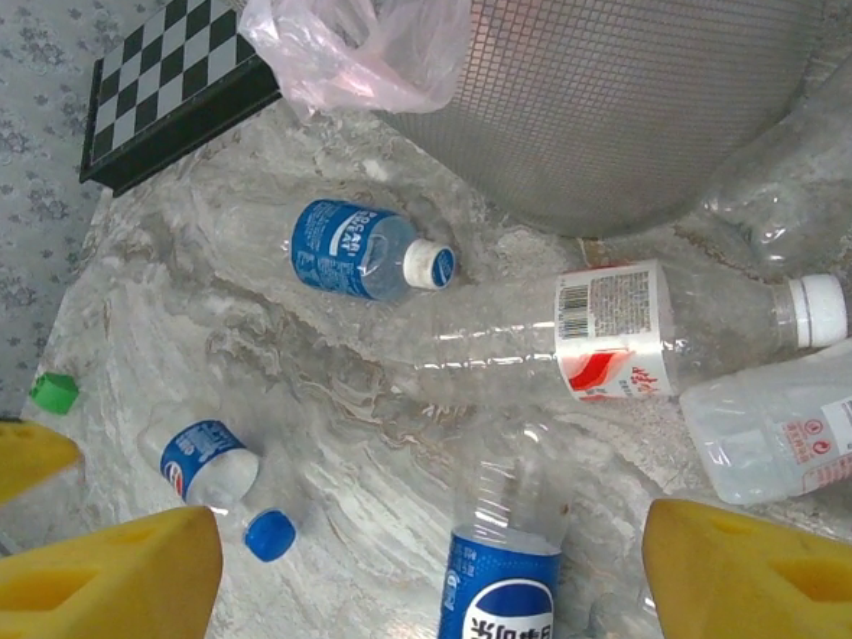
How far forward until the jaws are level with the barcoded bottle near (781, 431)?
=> 0.108 m or so.
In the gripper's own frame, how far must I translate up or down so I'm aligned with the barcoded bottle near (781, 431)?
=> Move the gripper 0.061 m down.
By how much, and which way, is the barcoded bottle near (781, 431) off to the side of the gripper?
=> Maybe 0.137 m to the right.
